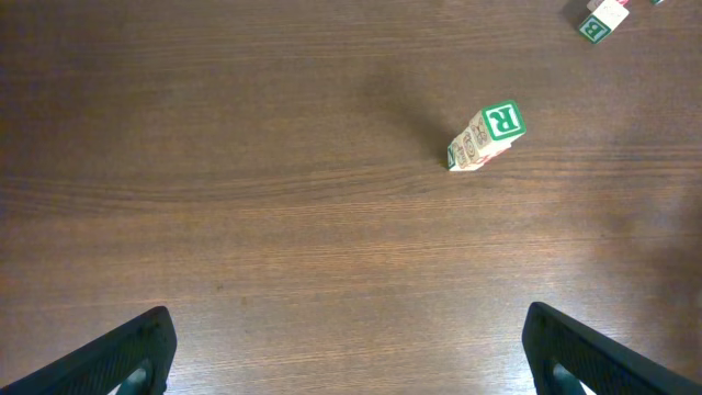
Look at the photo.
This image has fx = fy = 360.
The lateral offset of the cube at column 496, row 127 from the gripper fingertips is 11.6 cm to the right.
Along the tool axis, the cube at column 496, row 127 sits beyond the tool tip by 21.2 cm.
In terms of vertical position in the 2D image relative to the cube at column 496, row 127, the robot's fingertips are further down.
